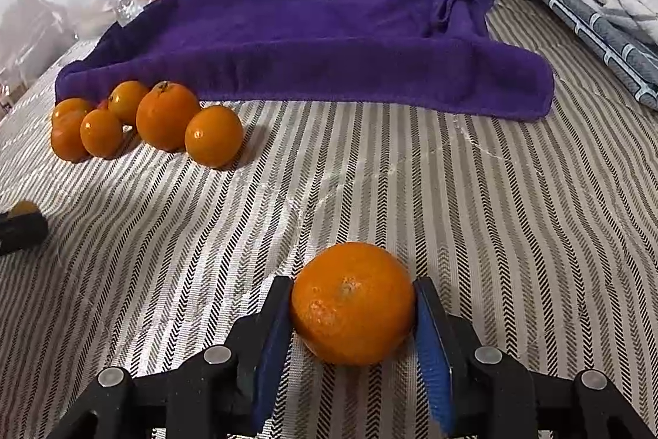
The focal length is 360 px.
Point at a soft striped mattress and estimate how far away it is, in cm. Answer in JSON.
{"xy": [637, 244], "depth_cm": 12.8}
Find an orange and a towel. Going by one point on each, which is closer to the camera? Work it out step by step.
Orange: pixel (353, 297), depth ≈ 9.9 cm
Towel: pixel (366, 47), depth ≈ 19.0 cm
Depths: 9.9 < 19.0
Closer: orange
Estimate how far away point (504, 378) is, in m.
0.067
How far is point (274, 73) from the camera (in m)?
0.210
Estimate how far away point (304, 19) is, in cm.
30.2
